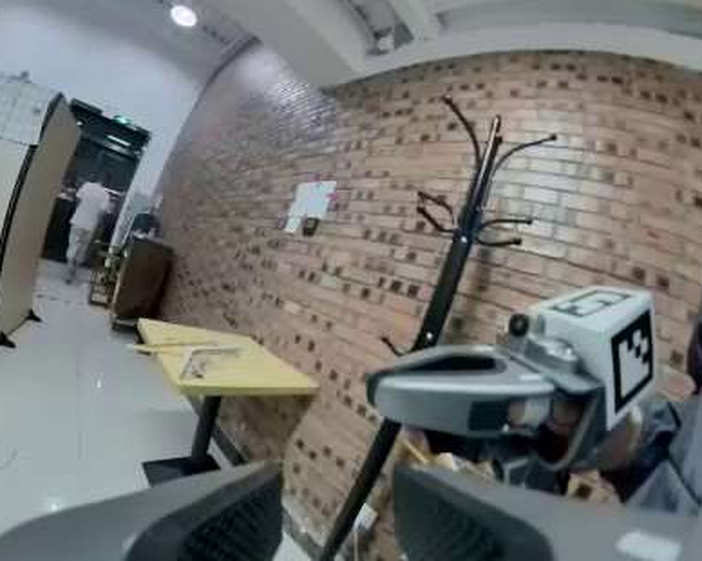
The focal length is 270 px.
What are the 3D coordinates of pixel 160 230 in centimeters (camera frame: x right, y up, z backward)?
(-269.5, 80.8, -346.2)

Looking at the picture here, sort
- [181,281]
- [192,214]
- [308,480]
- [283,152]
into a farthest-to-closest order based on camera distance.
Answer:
[192,214] > [181,281] > [283,152] > [308,480]

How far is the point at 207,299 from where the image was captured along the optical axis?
1.88 metres

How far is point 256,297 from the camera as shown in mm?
1498

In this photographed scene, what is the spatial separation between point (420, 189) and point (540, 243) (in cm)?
48.8

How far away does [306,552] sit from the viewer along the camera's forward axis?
2.672 ft

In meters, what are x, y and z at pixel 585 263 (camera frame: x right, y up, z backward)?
(0.659, 0.076, -0.652)

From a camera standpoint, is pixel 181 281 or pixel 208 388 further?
pixel 181 281

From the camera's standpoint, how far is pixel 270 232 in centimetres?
159.3

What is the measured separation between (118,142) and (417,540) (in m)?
6.12

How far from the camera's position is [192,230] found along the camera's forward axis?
247.2 centimetres

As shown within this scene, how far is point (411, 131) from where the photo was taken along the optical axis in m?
1.18

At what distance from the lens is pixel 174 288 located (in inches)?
94.92

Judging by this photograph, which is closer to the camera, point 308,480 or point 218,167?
point 308,480

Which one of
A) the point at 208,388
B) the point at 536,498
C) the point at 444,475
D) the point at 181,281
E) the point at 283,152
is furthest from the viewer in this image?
the point at 181,281

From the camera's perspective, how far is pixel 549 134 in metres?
0.81

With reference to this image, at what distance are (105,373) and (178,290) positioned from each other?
101.5 cm

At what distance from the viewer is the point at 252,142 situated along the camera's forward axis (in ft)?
7.16

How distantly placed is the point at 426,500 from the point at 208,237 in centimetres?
244.2

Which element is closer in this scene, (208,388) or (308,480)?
(208,388)

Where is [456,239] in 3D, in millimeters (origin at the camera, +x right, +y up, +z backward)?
(248, 101, -633)

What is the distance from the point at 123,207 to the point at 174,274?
9.694ft

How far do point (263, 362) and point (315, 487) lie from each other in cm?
58.3
